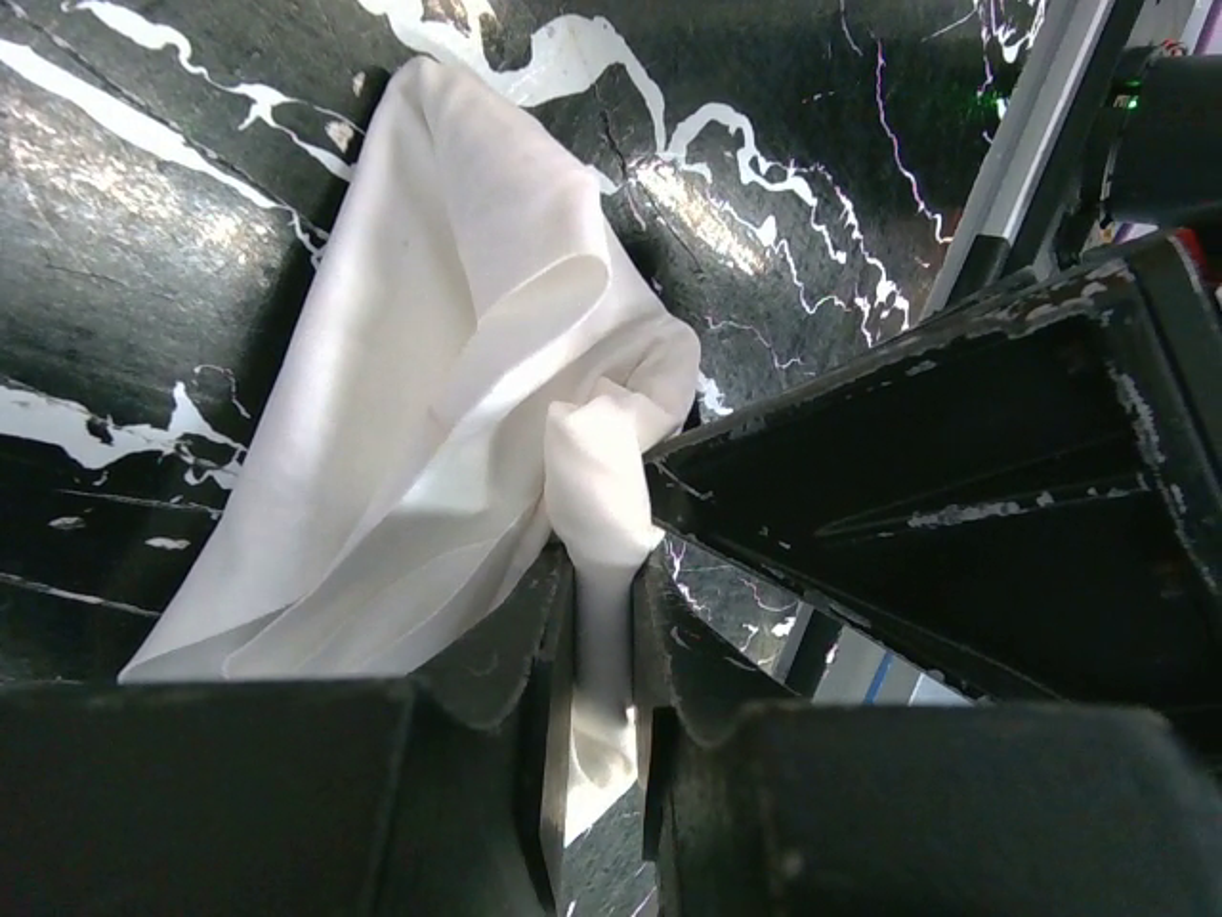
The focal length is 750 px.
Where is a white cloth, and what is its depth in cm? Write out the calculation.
Position in the image: (485, 363)
Edge pixels: (280, 369), (656, 539)
Size in the image = sqrt((656 - 280)^2 + (539 - 369)^2) = 413 px
Physical size ≈ 6.5 cm
Depth = focal length * physical size / size in the image = 750 * 6.5 / 413 = 11.8 cm
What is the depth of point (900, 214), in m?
0.22
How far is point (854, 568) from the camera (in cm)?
11.9
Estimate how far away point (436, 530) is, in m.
0.13
